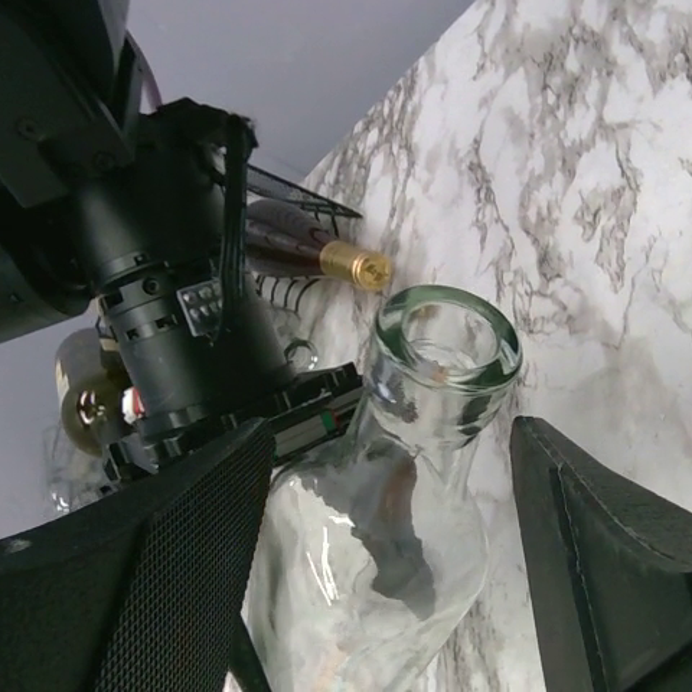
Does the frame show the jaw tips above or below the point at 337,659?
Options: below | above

above

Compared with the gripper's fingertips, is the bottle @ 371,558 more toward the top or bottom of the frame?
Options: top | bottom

bottom

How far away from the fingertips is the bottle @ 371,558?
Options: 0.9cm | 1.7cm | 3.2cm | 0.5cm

3.2cm

